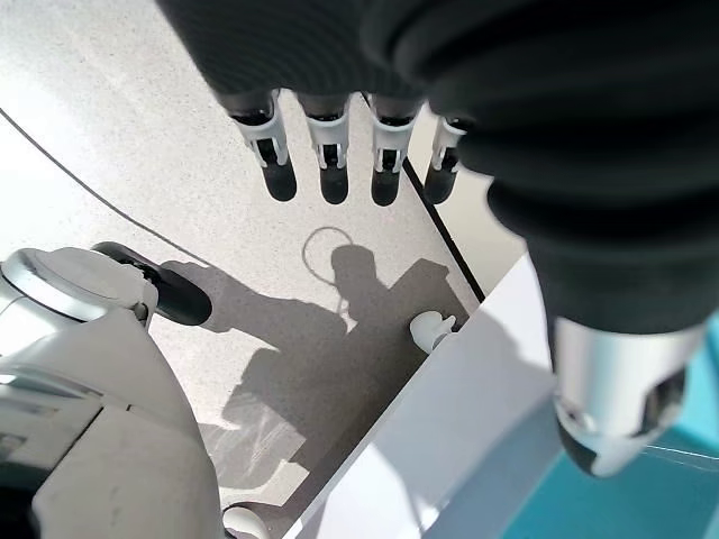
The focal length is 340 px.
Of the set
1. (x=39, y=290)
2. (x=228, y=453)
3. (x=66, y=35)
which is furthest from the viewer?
(x=228, y=453)

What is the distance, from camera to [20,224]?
0.522m

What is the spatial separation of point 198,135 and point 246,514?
0.737m

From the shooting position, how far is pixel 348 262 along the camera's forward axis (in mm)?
752

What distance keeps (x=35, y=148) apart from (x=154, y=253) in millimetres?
212

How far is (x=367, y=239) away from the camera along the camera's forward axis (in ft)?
2.502

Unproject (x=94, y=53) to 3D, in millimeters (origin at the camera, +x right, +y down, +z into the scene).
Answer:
(-395, -370, 529)

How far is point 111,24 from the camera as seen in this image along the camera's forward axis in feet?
1.749

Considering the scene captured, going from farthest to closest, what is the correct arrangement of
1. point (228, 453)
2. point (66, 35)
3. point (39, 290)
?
point (228, 453) → point (66, 35) → point (39, 290)

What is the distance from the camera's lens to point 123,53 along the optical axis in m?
0.543

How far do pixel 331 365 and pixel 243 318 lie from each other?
0.727 feet

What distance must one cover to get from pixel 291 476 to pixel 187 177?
2.109 ft

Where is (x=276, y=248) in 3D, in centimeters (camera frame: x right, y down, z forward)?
(-15.5, -9.6, 68.5)

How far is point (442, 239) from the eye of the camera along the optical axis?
0.828m

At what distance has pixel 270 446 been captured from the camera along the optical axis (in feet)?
2.422

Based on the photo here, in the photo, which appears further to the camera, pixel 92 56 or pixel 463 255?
pixel 463 255

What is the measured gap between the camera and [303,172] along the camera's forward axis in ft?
2.269

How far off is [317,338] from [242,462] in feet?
0.973

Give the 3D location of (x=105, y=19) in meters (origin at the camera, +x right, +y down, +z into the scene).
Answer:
(-0.380, -0.422, 0.529)

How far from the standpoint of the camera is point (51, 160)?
0.527 metres

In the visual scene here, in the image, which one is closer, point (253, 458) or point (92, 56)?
point (92, 56)

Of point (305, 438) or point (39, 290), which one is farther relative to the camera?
point (305, 438)

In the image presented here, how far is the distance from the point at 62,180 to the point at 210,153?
22.2cm
